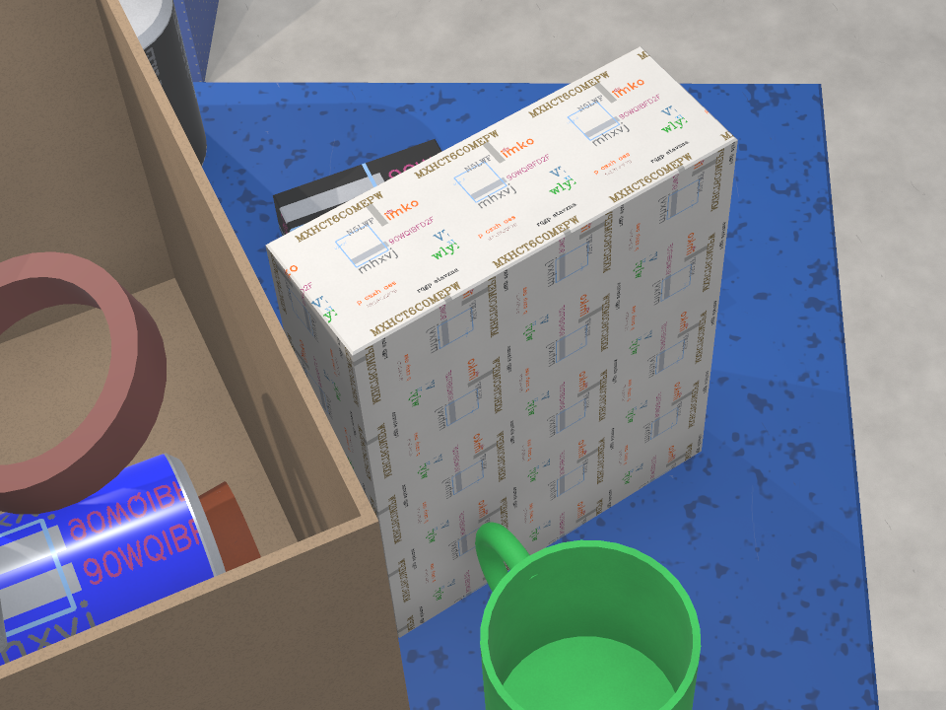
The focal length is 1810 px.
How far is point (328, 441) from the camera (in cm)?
58.1
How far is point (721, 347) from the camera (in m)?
0.864
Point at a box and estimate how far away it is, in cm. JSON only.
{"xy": [518, 321], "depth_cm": 65.7}
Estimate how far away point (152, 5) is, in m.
0.858
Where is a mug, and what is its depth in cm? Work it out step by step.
Position in the image: (583, 628)
Edges: (483, 615), (696, 615)
Size in pixels = 696 - 483 = 213 px
Real size ≈ 8.2 cm
Depth = focal length × real size / size in pixels = 1810 × 8.2 / 213 = 69.7 cm
